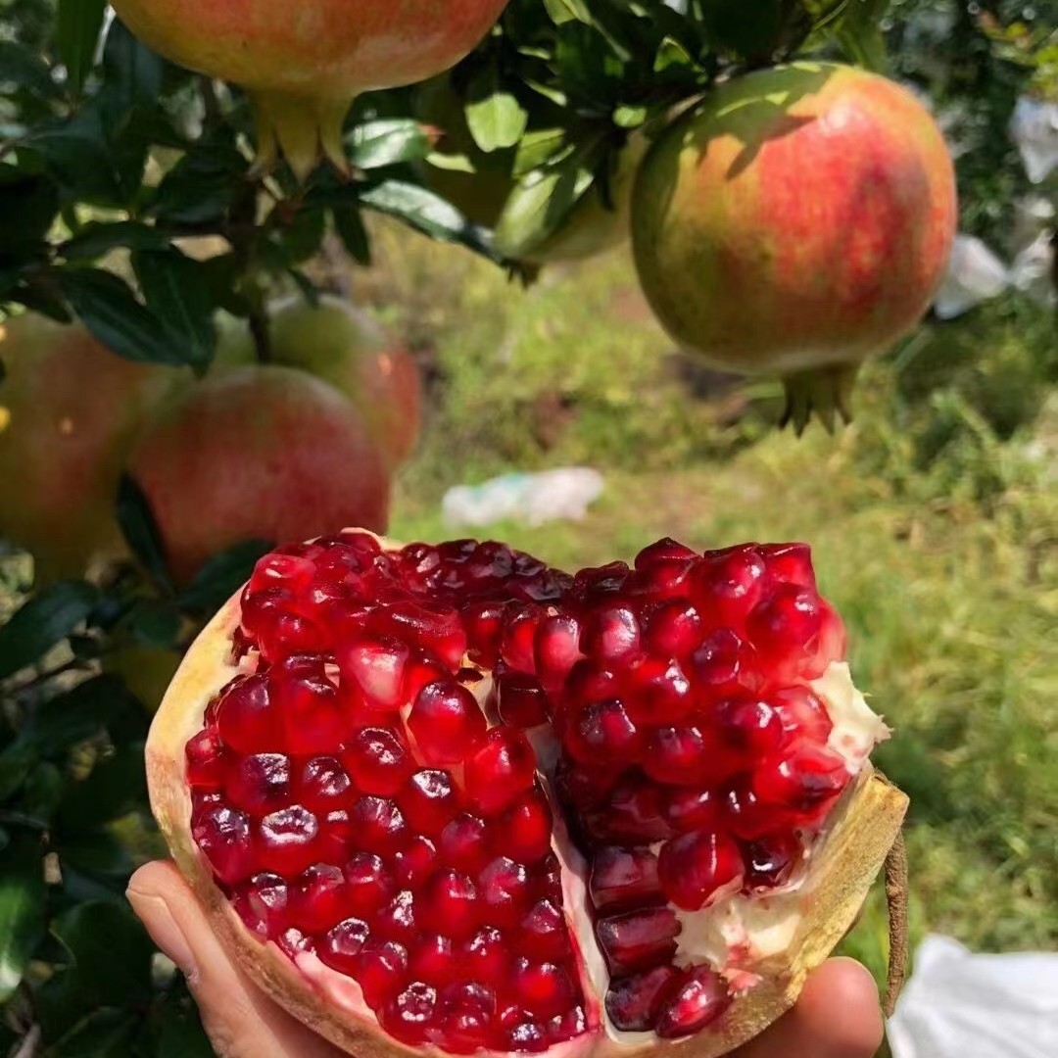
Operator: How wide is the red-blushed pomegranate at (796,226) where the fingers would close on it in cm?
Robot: Best guess: 8.1cm.
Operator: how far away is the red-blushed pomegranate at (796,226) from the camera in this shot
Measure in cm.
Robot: It's roughly 47.0cm from the lens.
